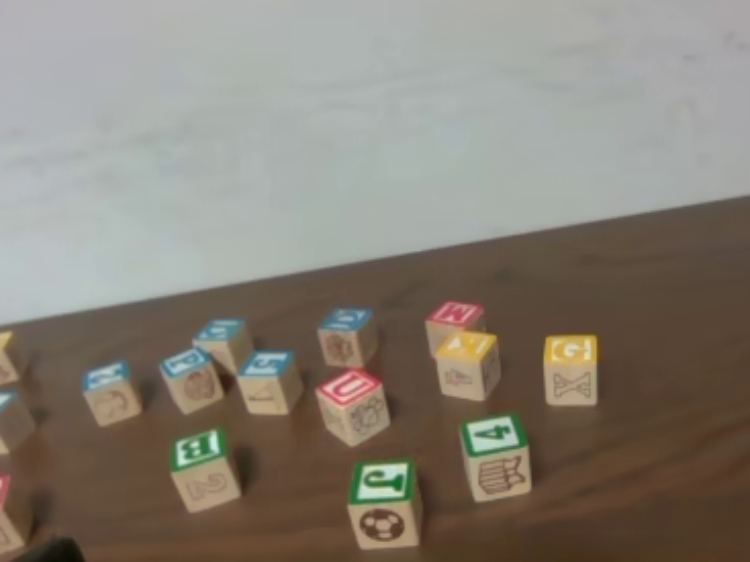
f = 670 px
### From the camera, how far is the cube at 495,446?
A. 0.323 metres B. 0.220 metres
A. 0.323 metres

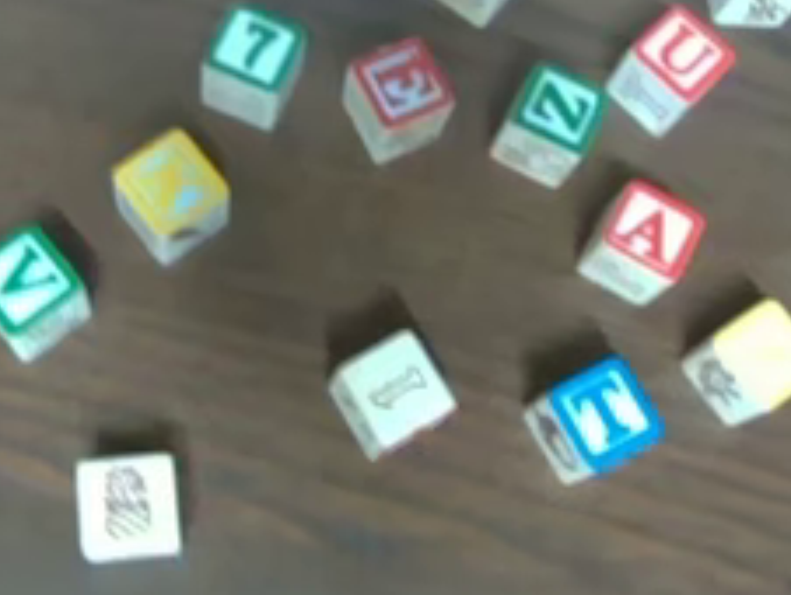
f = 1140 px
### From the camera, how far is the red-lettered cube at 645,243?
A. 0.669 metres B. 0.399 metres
B. 0.399 metres

